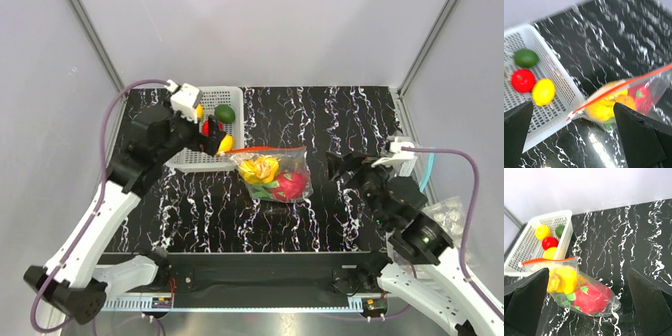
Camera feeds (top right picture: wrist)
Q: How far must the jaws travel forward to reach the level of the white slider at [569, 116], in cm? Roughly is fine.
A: The white slider at [569, 116] is 6 cm ahead.
